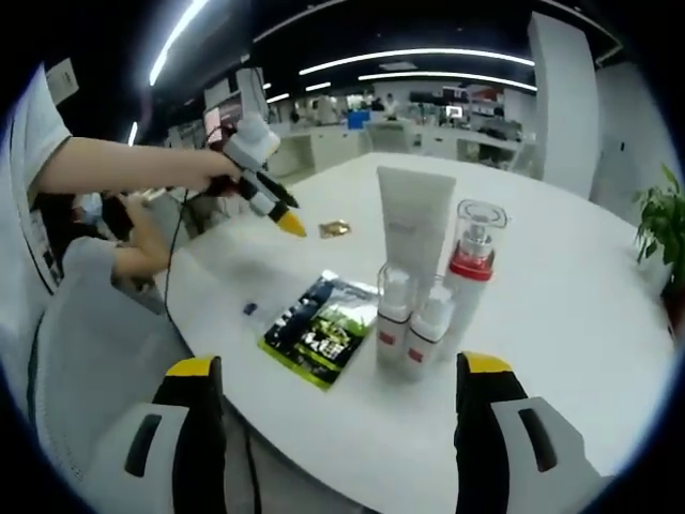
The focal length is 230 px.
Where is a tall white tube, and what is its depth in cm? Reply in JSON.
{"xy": [410, 236], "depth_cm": 17.3}
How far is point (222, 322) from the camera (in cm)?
30.0
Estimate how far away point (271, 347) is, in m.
0.26
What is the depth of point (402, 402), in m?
0.19
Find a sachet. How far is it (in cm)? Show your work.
Location: (335, 229)
Edge pixels: (319, 230), (350, 226)
Size in the image = √((350 - 319)² + (230 - 226)²) = 31 px
Real size ≈ 6.6 cm
Distance from the camera = focal length · real size / size in the image = 230 · 6.6 / 31 = 49.0 cm
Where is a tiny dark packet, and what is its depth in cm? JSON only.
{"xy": [249, 308], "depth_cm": 31.8}
